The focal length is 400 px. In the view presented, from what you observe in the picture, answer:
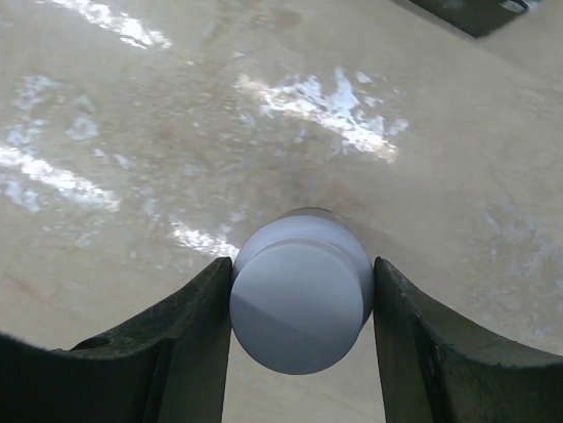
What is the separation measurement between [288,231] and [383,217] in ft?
0.367

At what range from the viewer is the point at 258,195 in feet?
0.752

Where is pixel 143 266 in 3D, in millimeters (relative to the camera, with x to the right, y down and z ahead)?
(-80, 32, 239)

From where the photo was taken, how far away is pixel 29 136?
22.8 centimetres

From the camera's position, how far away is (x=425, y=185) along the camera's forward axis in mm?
225

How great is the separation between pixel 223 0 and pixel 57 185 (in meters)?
0.136

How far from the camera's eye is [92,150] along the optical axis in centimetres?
22.8

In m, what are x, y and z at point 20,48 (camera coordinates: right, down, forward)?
(-0.136, -0.085, 0.220)

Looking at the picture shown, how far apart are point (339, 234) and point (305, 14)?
5.36 inches

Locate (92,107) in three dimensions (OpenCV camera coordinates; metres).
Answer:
(-0.102, -0.056, 0.224)

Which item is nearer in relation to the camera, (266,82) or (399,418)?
(399,418)

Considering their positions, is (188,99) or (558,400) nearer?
(558,400)

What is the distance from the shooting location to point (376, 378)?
24.7 cm

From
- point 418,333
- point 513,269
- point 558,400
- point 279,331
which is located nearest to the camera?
point 558,400

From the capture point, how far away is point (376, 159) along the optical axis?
0.733 ft

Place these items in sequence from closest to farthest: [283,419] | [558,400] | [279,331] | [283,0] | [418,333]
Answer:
[558,400], [418,333], [279,331], [283,0], [283,419]

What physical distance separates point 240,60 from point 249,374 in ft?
0.603

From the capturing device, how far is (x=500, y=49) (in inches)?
8.30

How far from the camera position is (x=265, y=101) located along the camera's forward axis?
0.220 metres

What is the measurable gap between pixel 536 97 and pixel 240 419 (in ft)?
0.858

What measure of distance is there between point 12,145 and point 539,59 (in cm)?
29.3

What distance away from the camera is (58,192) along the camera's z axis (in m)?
0.233

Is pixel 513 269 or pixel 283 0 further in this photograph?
pixel 513 269
